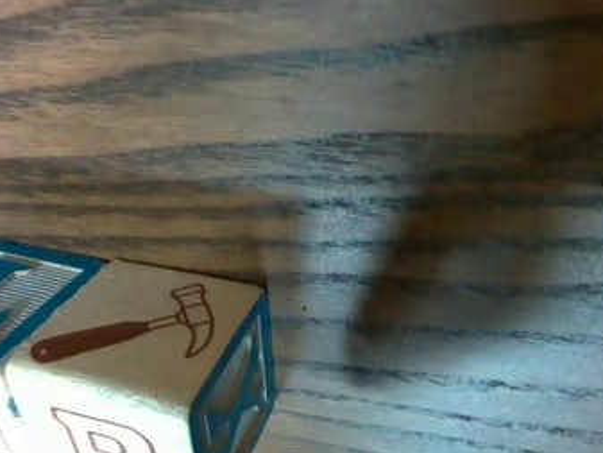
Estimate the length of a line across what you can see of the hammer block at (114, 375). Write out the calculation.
True size: about 4.2 cm
Edges: (18, 349), (265, 418)
Size in pixels = sqrt((265 - 18)^2 + (418 - 349)^2) = 256 px
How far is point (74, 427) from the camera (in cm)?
8.6
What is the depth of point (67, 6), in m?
0.082
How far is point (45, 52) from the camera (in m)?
0.087
